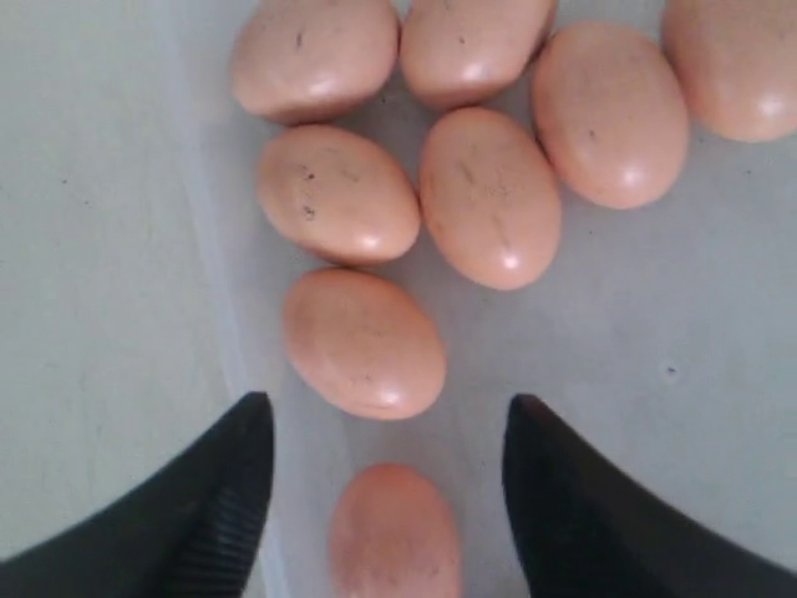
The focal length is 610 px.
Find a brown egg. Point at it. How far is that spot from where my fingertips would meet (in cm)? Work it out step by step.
Where the fingertips would meet: pixel (393, 437), depth ≈ 12.0 cm
Brown egg: pixel (392, 530), depth ≈ 18.0 cm
Forward = object depth - fingertip depth = 18.0 - 12.0 = 6.0 cm
Right of the fingertips ≈ 0.0 cm
Down from the fingertips ≈ 4.3 cm
Distance = √(forward² + right² + down²) = √(6.0² + 0.0² + 4.3²) = 7.4 cm
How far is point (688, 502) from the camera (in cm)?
21.2
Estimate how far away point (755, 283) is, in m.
0.21
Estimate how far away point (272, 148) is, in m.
0.19
